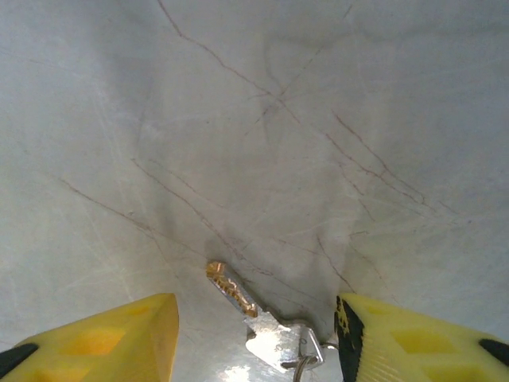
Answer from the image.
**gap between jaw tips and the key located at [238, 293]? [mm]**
7 millimetres

